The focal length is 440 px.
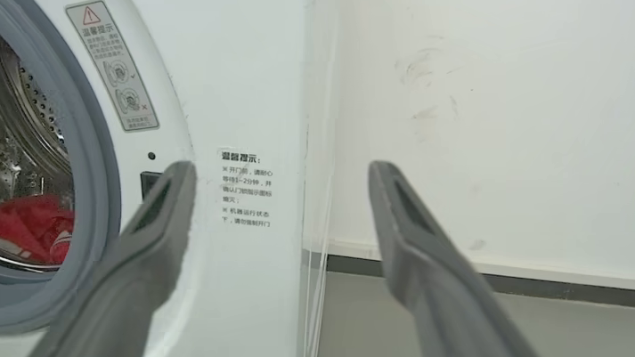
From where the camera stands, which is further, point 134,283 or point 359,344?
point 359,344

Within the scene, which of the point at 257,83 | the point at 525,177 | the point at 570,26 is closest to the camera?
the point at 257,83

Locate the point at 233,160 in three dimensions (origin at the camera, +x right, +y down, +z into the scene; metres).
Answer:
(-0.048, -0.010, 0.250)

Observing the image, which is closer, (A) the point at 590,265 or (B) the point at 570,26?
(B) the point at 570,26

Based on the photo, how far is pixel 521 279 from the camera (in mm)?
942

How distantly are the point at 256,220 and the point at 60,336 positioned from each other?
20.1 centimetres

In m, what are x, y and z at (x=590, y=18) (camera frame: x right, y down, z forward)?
(0.451, -0.266, 0.745)

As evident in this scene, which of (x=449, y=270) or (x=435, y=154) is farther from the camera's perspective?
(x=435, y=154)

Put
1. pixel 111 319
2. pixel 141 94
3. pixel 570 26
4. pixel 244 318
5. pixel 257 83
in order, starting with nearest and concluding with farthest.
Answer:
pixel 111 319 → pixel 257 83 → pixel 141 94 → pixel 244 318 → pixel 570 26

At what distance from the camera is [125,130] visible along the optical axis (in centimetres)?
27.1

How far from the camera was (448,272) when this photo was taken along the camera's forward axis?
0.272 ft

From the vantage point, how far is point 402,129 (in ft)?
2.84

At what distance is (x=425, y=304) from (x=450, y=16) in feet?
2.57

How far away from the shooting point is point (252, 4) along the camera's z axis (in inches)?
8.38

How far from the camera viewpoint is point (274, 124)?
23.8 cm

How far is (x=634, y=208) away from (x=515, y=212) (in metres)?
0.21

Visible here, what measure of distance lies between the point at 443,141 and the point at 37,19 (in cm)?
73.9

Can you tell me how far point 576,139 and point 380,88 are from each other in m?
0.36

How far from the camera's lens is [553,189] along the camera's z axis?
2.846 ft

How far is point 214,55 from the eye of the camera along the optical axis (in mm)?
225

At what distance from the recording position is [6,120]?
0.67m

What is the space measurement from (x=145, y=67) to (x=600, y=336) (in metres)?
0.95

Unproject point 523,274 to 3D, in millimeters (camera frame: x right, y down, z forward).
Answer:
(410, 192, 934)
